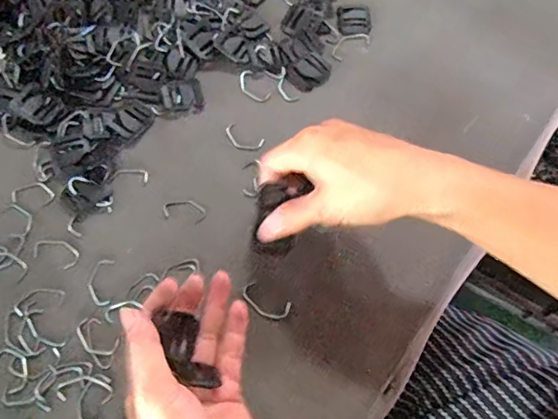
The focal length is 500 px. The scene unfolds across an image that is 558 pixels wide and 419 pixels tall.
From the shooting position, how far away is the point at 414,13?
0.478m

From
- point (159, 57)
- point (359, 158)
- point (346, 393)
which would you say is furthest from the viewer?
point (159, 57)

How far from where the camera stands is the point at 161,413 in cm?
24.9

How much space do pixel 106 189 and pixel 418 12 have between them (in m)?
0.328

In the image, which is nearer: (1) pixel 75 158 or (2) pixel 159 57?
(1) pixel 75 158

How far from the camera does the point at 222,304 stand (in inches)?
12.96

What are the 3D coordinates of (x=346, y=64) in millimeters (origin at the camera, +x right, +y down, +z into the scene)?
(61, -131, 455)

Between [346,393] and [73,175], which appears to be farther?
[73,175]

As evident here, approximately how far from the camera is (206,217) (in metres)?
0.390

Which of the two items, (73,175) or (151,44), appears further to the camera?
(151,44)

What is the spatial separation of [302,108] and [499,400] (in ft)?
0.997

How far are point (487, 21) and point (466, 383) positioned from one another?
0.338 metres

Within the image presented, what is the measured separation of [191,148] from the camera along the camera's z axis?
1.365 ft

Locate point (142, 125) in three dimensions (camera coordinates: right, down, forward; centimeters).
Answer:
(-11.4, -7.0, 42.1)

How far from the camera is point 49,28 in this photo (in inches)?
17.56

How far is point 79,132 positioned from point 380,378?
30.3 centimetres

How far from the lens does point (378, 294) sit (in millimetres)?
373

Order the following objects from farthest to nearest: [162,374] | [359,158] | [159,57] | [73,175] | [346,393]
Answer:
[159,57]
[73,175]
[346,393]
[359,158]
[162,374]

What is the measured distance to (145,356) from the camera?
0.268m

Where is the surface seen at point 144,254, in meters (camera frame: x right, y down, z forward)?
(-0.101, 0.034, 0.376)

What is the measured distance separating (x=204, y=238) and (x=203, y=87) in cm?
14.0

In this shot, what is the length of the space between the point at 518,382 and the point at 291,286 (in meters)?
0.226

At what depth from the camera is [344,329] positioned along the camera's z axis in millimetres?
367
